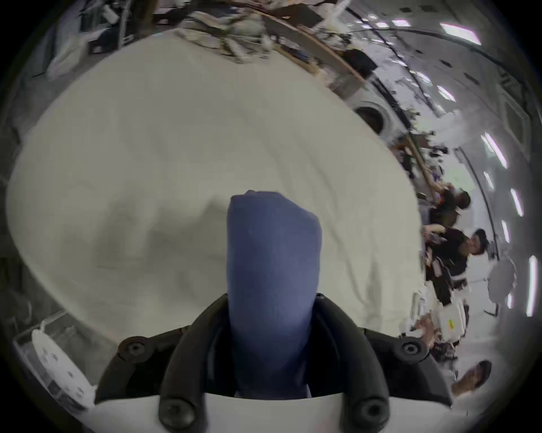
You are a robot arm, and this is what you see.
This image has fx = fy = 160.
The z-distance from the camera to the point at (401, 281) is 19 inches.
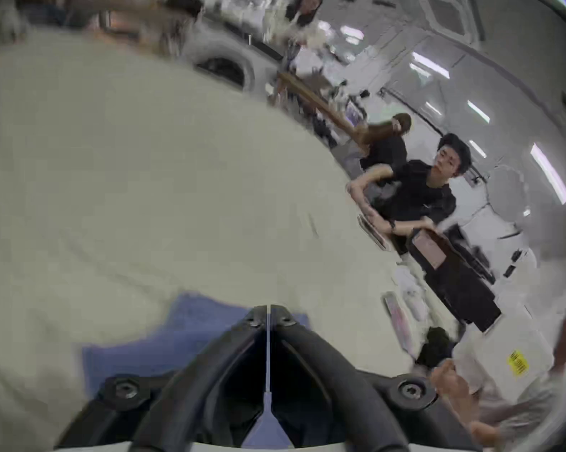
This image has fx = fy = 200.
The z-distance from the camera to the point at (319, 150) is 38 inches.
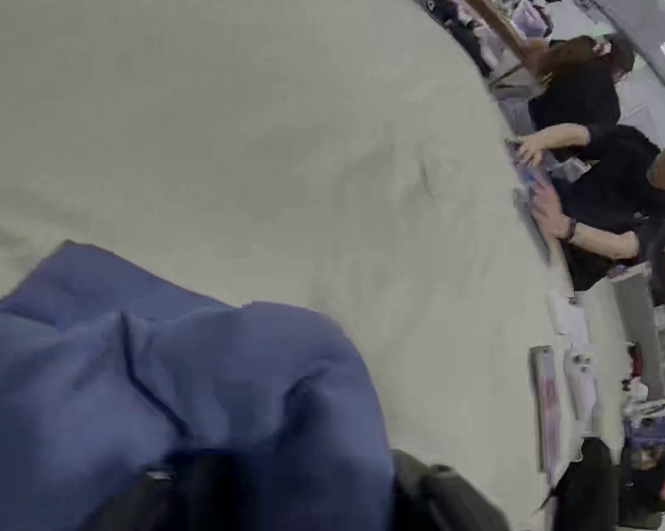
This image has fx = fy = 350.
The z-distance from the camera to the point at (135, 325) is 4 inches.
